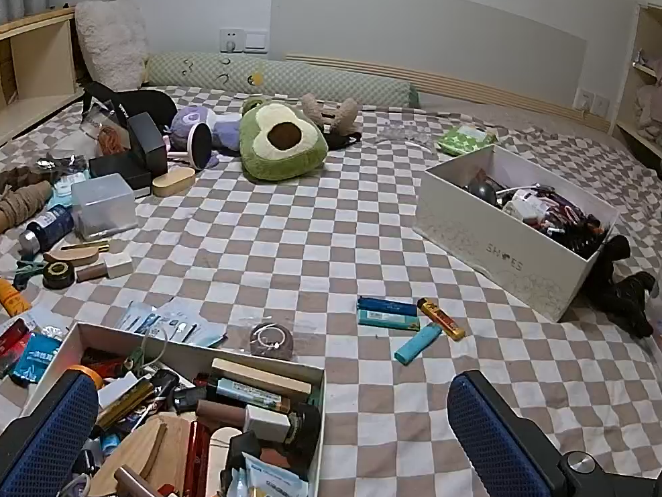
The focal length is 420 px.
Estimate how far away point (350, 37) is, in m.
1.25
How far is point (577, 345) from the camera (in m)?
0.46
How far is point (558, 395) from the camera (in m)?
0.40
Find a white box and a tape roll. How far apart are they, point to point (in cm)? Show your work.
White box: at (316, 438), depth ≈ 33.6 cm
Tape roll: at (271, 337), depth ≈ 44.8 cm
Offset across the image ≈ 8.1 cm
Depth offset = 44.8 - 33.6 = 11.2 cm
Total distance = √(offset across the image² + depth offset²) = √(8.1² + 11.2²) = 13.8 cm
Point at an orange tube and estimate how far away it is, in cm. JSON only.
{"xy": [11, 295], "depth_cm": 47.8}
